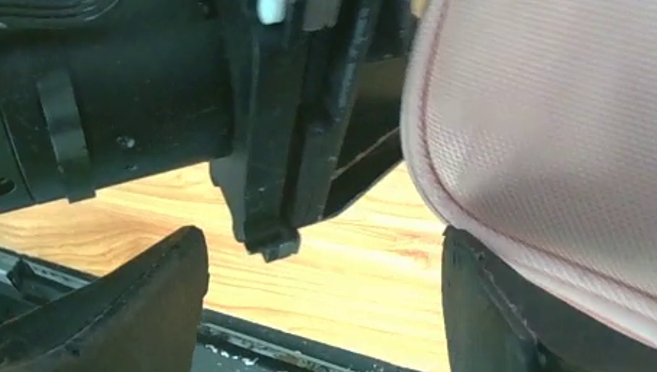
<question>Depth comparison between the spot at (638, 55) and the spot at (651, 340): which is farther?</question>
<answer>the spot at (651, 340)</answer>
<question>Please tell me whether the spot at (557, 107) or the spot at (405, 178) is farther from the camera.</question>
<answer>the spot at (405, 178)</answer>
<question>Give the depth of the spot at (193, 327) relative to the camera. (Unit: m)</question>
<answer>0.130 meters</answer>
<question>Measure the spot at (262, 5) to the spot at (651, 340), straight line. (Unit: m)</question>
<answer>0.107 meters</answer>
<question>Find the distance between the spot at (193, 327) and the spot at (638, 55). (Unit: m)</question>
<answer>0.102 meters</answer>
